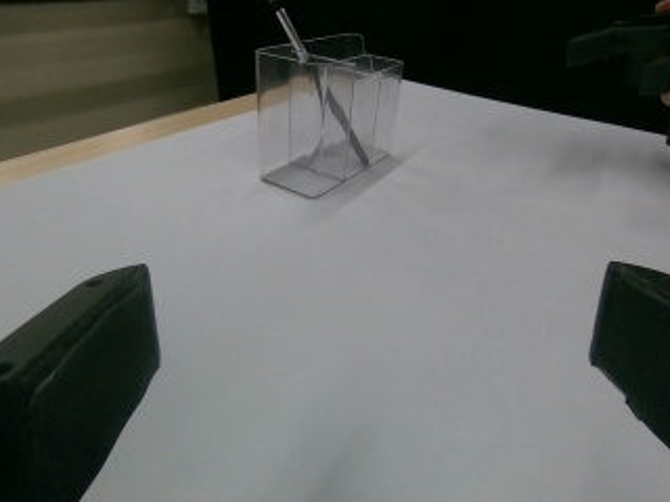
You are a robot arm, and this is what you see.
How distant is the spot at (398, 38) from the spot at (398, 440) (cm)? about 101.1 cm
How distant is the spot at (86, 153) from the box at (289, 116) (cm)? about 24.1 cm
How distant is the spot at (618, 431) from the spot at (95, 80) (cm)? about 174.3 cm
How distant is the spot at (155, 438) from the spot at (317, 329) (cm)? about 9.0 cm
Check if the box at (289, 116) is closer to camera than the spot at (95, 80). yep
Between the spot at (398, 440) and the spot at (317, 329), which is further from where the shot was taken? the spot at (317, 329)
How far is the spot at (155, 438) from where the picture was taken (cm)? about 17.6 cm
what depth is the spot at (398, 38) at
Give it in cm. about 102.0 cm
